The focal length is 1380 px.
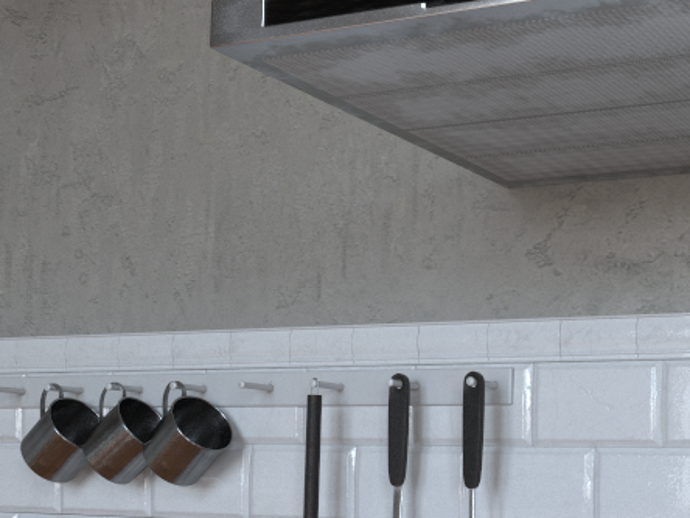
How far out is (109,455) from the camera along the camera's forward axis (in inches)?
84.9

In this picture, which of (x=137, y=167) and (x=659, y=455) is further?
(x=137, y=167)

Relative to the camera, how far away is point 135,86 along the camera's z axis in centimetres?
244

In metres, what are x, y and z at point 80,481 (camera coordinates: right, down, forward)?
(-0.44, 0.37, 2.32)

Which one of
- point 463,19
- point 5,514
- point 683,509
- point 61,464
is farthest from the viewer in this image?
point 5,514

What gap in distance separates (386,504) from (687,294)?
54 centimetres

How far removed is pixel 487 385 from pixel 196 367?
54 cm

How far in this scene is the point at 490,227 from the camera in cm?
204

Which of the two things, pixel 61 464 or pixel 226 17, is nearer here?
pixel 226 17

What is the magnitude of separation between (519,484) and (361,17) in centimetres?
81

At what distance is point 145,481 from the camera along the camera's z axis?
2246 mm

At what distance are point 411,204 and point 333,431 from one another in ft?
1.20

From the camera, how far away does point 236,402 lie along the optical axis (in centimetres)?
216

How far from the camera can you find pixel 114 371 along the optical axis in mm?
2319

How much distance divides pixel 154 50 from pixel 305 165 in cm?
39

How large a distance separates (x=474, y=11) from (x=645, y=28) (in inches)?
6.5

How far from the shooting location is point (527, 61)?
1.41 metres

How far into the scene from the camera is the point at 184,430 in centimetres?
219

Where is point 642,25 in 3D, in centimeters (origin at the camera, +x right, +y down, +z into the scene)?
(28, -22, 129)

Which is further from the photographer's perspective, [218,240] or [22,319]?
[22,319]

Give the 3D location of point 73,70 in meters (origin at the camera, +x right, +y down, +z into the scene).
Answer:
(-0.48, -0.33, 2.52)

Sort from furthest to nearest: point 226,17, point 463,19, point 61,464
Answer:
point 61,464 > point 226,17 > point 463,19

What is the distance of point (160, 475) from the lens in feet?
6.90
